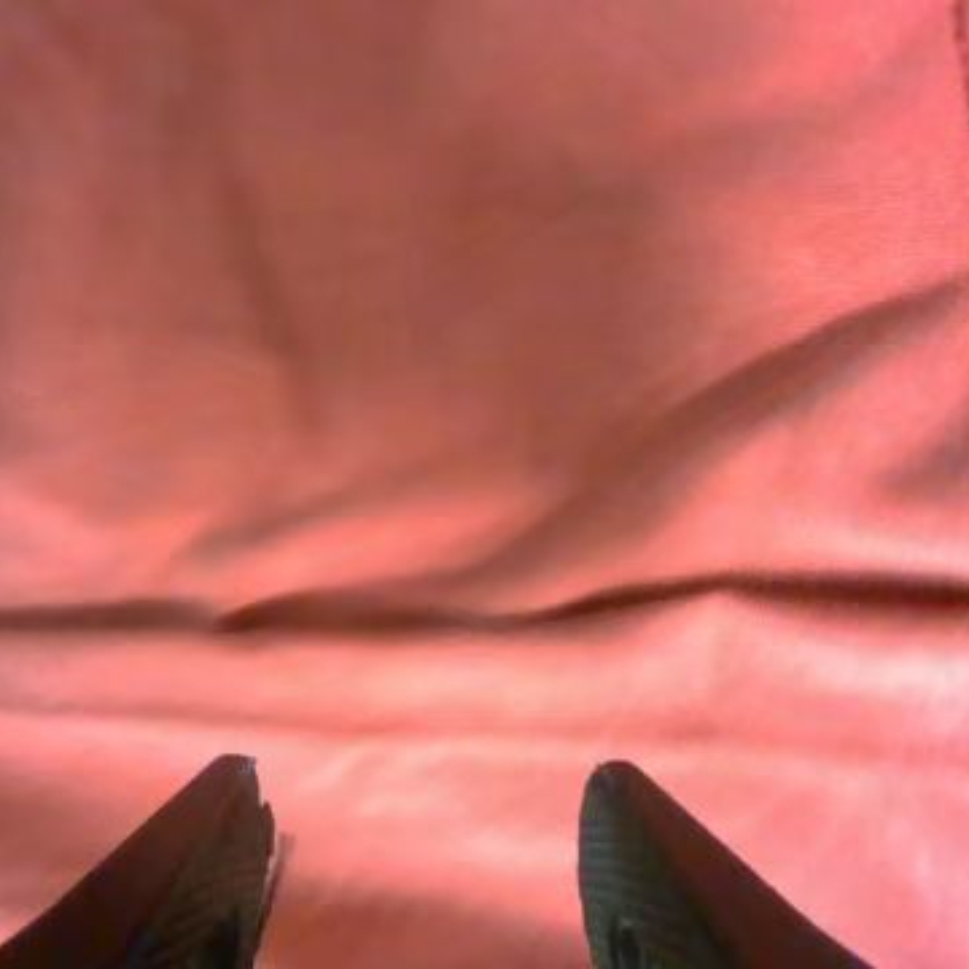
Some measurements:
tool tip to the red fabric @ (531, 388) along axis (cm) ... 6.5
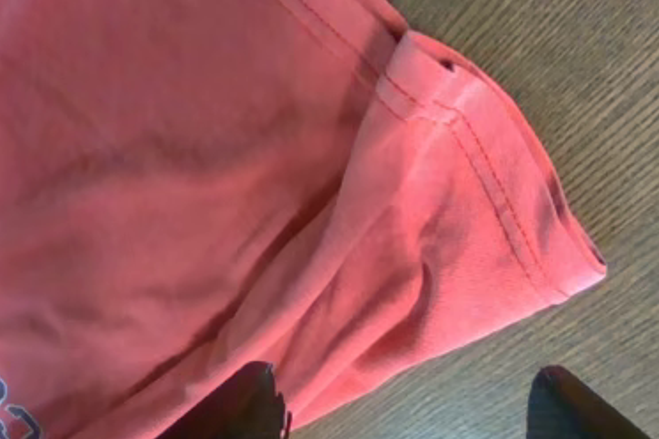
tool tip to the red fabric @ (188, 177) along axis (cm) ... 14.4
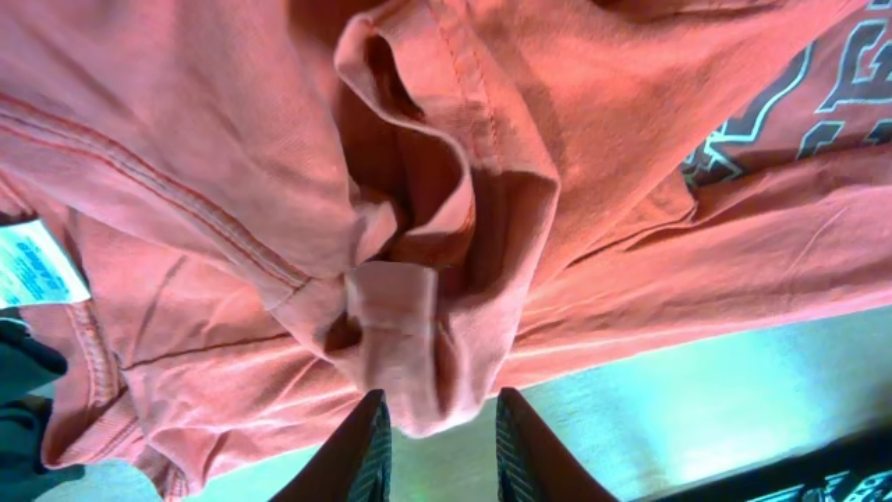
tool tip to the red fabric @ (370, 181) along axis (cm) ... 5.9
